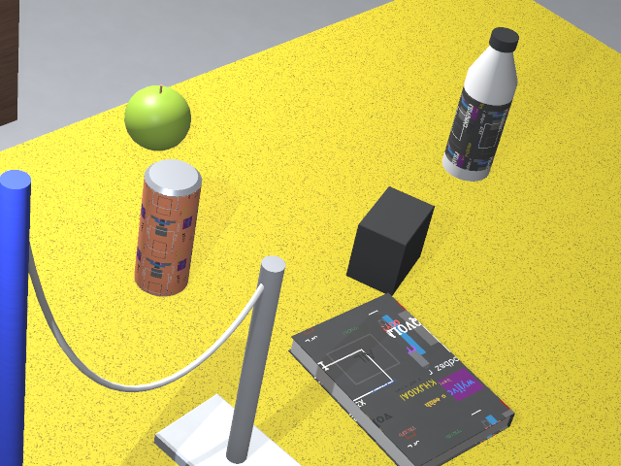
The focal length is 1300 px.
What's the camera's distance to the can near (x=167, y=227)? around 1.20 m
What's the camera's distance to the bottle near (x=482, y=109)? around 1.42 m
What's the camera's distance to the box near (x=389, y=241)? around 1.28 m
What's the camera's distance to the book near (x=401, y=383)? around 1.20 m
What's the camera's distance to the spot at pixel (x=113, y=37)? around 3.29 m
What's the camera's distance to the spot at pixel (x=326, y=345)? around 1.22 m
Do you think the spot at pixel (x=604, y=410) or the spot at pixel (x=154, y=72) is closer to the camera? the spot at pixel (x=604, y=410)
Does the spot at pixel (x=441, y=191) appear deeper in the image than the spot at pixel (x=449, y=374)? yes
